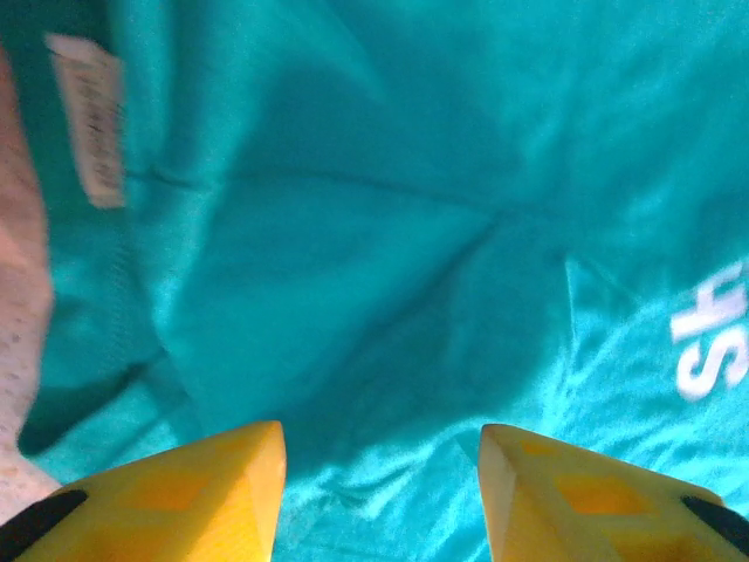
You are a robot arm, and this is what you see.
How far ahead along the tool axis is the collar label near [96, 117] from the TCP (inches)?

Approximately 2.5 inches.

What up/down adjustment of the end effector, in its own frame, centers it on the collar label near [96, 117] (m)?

It's 0.056 meters up in the gripper's frame.

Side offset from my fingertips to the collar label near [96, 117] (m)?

Looks like 0.080 meters to the left.

